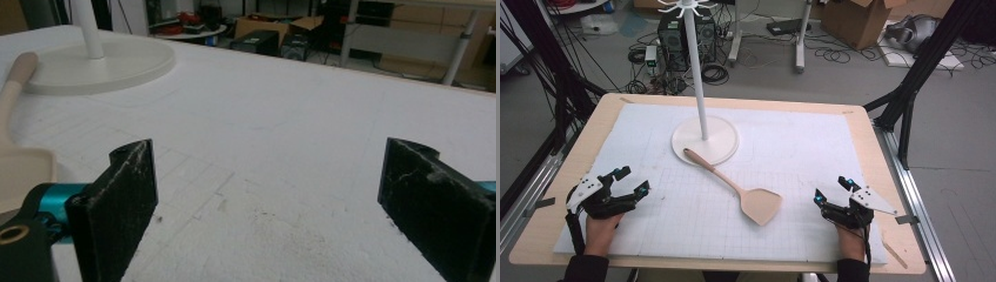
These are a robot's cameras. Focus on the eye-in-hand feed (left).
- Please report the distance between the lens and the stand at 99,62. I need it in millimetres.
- 377 mm.
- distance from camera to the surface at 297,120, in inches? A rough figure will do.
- 11 in.
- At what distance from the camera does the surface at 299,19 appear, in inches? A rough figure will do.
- 105 in.
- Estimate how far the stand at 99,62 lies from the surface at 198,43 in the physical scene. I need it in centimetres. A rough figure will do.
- 274 cm.
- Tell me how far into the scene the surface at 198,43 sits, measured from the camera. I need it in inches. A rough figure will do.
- 116 in.
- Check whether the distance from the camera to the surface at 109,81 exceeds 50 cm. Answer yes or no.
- No.
